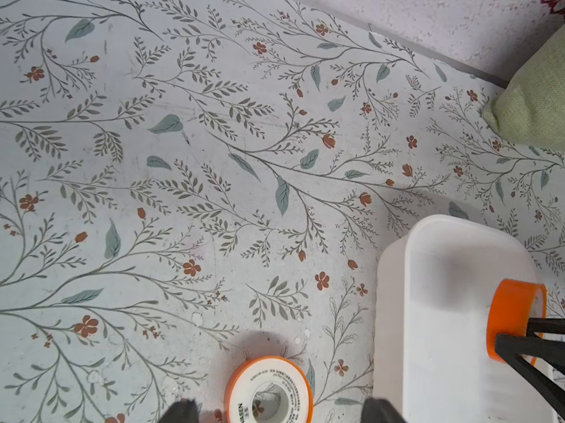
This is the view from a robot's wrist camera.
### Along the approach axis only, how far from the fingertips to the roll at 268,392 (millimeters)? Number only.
121

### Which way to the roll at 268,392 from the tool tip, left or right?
left

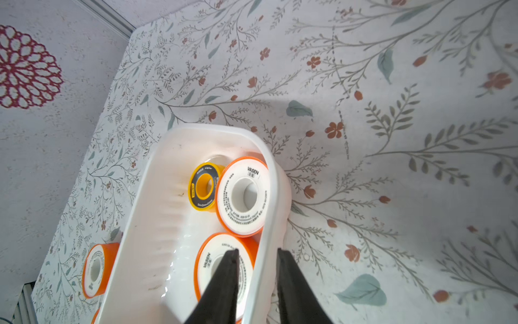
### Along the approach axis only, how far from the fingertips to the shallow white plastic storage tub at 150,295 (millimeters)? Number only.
63

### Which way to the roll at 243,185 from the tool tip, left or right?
left

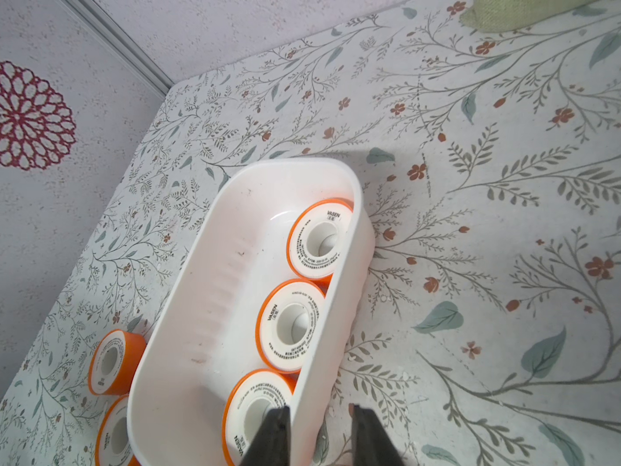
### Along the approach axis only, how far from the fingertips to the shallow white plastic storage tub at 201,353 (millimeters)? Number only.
162

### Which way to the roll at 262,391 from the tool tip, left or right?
left

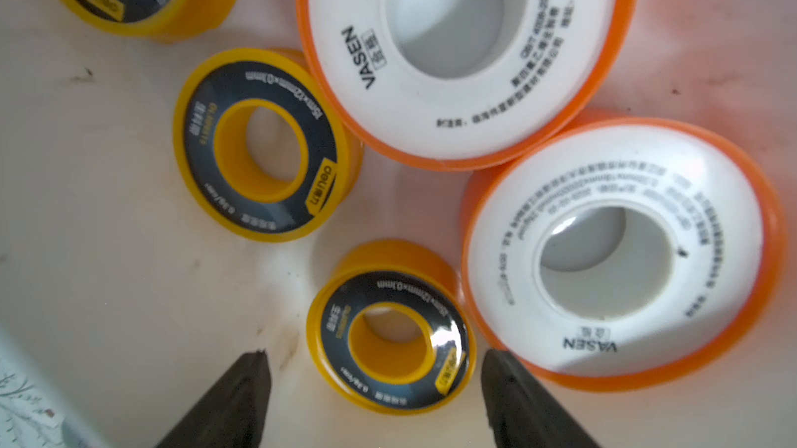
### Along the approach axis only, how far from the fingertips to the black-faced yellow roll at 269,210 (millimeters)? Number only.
27

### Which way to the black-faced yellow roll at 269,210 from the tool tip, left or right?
left

